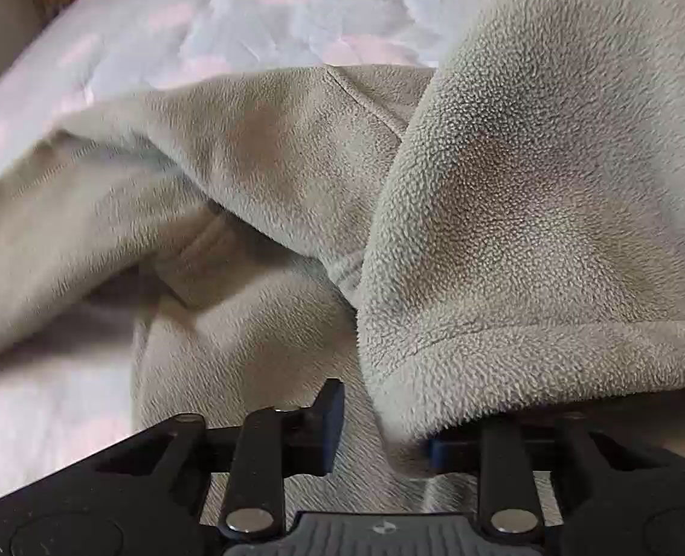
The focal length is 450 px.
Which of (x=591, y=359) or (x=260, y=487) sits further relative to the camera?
(x=591, y=359)

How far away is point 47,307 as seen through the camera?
0.680ft

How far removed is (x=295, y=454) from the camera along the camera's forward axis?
9.5cm

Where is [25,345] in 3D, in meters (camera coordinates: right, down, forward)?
(-0.198, 0.040, 0.226)

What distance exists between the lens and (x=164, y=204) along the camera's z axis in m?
0.217

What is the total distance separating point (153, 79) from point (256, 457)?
15.06 inches

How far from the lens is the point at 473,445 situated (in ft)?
0.300

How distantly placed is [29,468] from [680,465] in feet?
0.893

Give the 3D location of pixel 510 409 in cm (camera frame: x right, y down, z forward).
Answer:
(3.8, 3.0, 9.5)

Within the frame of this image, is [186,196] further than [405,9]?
No

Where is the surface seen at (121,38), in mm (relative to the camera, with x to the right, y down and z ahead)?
(-271, -283, 438)

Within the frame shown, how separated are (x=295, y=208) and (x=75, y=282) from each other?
0.407ft

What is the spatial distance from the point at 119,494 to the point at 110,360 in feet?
0.561

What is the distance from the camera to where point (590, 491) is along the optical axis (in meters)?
0.062

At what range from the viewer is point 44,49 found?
515mm

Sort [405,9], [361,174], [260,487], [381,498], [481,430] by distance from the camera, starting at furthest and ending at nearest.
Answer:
[405,9] → [361,174] → [381,498] → [481,430] → [260,487]

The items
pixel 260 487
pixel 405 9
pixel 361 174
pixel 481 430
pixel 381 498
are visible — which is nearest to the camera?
pixel 260 487

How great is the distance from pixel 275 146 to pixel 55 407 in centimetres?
18.0

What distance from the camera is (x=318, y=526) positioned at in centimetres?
6.1

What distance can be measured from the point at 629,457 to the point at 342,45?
35.6 cm

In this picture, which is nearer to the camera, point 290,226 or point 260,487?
point 260,487

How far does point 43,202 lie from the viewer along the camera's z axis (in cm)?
27.5

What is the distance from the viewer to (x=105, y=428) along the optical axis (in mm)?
192
